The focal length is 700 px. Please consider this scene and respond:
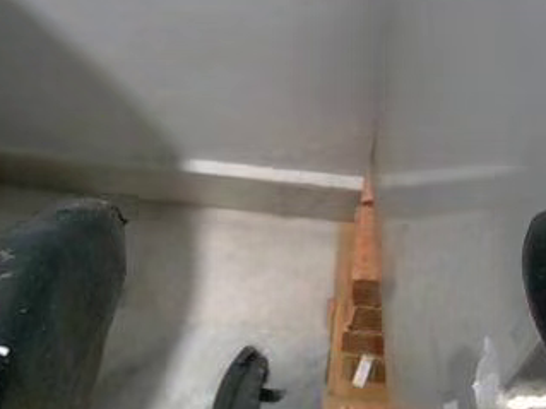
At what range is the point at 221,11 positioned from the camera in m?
0.70

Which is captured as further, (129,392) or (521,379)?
(129,392)

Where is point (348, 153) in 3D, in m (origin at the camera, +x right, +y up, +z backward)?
(0.090, 0.061, -0.842)

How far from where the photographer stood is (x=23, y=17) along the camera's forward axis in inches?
29.23

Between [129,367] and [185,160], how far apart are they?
0.872ft

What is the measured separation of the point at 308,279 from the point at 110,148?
30.5 cm

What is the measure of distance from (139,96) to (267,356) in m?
0.35

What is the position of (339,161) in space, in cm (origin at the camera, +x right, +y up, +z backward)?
(8.1, 5.2, -85.6)

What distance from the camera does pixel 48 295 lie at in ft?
0.23

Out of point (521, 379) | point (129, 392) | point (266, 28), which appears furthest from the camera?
point (129, 392)

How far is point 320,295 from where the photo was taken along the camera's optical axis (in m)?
0.89

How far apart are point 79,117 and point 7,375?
832mm

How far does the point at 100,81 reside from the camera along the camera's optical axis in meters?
0.81

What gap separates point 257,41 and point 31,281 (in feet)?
2.24

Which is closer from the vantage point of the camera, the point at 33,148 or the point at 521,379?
the point at 521,379

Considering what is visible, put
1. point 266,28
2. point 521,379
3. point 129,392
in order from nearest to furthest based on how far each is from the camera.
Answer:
point 521,379 < point 266,28 < point 129,392

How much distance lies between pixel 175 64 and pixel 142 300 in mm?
307

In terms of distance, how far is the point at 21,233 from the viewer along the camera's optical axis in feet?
0.27

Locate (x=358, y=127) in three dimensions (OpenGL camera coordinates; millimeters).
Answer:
(98, 88, -806)

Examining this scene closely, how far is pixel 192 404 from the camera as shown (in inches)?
32.42

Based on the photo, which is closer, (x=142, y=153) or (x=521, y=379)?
(x=521, y=379)

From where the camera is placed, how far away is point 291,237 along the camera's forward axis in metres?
0.93

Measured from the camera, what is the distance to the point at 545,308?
0.323 ft
